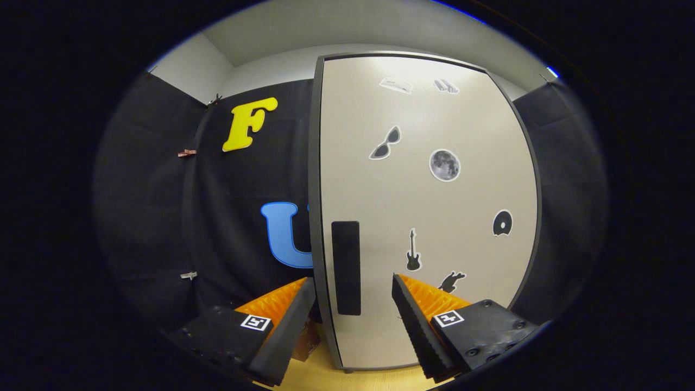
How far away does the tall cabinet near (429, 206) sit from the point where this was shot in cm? Around 20.2 cm
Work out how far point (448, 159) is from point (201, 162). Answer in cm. Around 101.7 cm
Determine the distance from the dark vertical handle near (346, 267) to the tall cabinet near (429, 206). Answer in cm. Around 13.2 cm
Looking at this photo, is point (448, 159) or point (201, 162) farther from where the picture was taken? Point (201, 162)
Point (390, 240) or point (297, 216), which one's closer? Point (390, 240)
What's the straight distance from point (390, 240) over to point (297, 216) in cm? Around 50.7 cm
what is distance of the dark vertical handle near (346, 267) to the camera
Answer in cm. Around 20.5 cm
